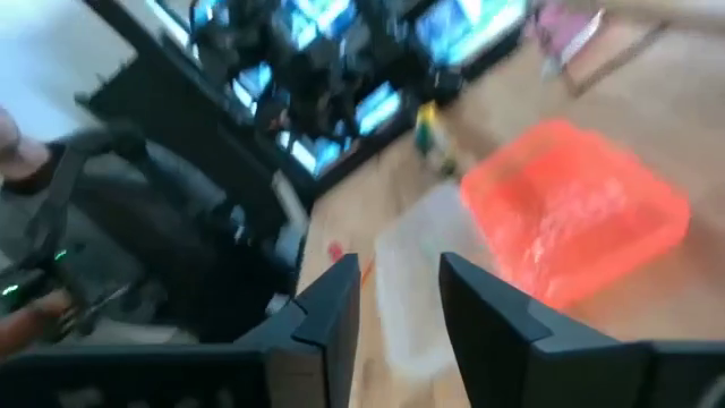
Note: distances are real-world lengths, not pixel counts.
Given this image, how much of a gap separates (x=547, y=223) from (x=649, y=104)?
174 mm

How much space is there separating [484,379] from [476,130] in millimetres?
554

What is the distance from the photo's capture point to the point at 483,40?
2.500 ft

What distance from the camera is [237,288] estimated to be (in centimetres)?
86.3

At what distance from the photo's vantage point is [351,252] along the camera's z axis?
23.13 inches

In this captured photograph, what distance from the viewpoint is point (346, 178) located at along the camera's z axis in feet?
2.675

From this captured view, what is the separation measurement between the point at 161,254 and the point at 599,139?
812mm

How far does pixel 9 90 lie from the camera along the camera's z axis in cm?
127.0

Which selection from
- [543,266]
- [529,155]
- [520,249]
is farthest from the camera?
[529,155]

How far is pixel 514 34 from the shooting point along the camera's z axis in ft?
2.347

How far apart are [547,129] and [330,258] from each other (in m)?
0.377

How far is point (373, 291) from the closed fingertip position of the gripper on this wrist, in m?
0.382

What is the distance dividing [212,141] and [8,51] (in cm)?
118.5

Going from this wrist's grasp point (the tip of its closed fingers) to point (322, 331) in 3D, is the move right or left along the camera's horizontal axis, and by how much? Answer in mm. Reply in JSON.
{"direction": "left", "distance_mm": 19}

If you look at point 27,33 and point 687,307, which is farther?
point 27,33

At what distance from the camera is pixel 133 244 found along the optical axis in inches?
29.64

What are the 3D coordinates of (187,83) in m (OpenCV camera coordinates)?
(-0.340, -0.228, 0.683)

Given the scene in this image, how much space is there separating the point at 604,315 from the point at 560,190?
0.149 metres

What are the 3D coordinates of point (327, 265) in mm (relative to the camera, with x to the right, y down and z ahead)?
(-68, 100, 607)

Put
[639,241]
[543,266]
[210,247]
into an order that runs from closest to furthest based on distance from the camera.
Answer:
[639,241] → [543,266] → [210,247]

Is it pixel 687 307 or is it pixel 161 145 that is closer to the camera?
pixel 687 307

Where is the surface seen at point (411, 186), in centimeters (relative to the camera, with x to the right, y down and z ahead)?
(6.9, -3.0, 60.2)

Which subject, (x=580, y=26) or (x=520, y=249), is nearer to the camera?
(x=520, y=249)

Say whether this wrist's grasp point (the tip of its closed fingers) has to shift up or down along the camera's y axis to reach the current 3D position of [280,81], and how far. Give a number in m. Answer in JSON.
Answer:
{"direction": "up", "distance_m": 0.175}

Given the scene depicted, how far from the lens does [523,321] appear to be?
65 millimetres

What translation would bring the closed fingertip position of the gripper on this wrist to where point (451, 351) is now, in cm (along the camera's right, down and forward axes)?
(6.6, 11.9, 23.5)

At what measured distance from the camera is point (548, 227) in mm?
367
